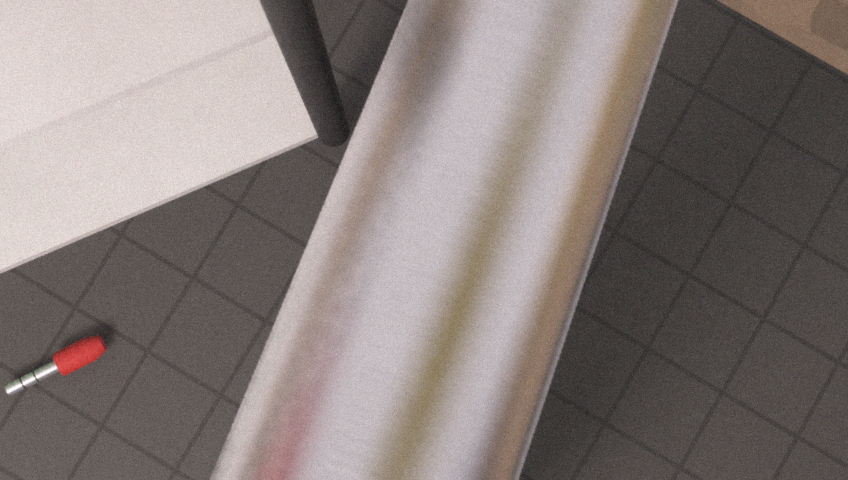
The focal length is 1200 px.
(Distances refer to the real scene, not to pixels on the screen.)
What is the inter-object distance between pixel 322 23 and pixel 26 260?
0.661 feet

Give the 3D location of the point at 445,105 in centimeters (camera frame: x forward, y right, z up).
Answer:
(28.0, 0.5, 3.2)

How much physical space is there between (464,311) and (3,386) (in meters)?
0.43

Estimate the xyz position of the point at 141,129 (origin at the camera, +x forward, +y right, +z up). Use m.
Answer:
(0.633, -0.149, 0.058)

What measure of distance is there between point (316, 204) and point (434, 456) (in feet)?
1.29

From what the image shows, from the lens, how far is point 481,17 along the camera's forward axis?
0.943 ft

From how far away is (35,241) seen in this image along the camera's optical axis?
626 millimetres

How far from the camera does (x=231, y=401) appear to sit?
627 millimetres

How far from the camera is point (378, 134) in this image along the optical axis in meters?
0.29

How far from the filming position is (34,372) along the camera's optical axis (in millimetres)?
619

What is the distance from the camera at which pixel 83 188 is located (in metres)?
0.63

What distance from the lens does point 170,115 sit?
0.63 meters

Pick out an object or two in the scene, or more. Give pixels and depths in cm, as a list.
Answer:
- plug [62, 362]: 61.6 cm

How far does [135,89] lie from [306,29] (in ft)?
0.22

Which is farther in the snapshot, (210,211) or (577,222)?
(210,211)

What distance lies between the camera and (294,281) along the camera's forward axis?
0.952ft

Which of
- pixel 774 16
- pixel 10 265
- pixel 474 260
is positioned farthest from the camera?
pixel 774 16
